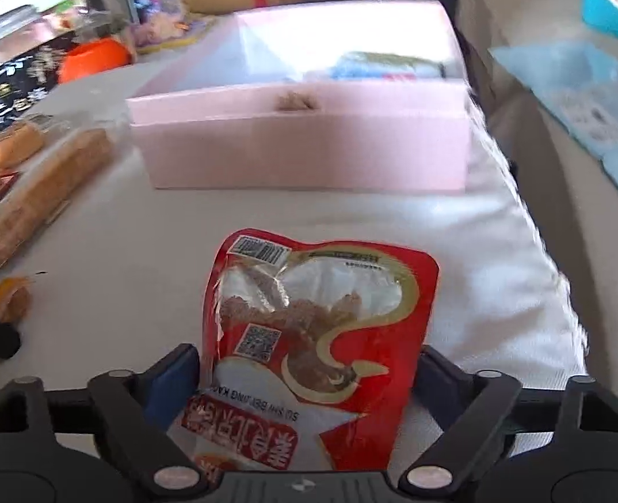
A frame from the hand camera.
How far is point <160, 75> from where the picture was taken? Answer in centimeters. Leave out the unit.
26.1

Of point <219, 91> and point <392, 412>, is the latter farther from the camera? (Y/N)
N

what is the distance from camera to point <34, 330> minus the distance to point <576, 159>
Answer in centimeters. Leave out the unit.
-20.3

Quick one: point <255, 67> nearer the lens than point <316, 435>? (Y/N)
N

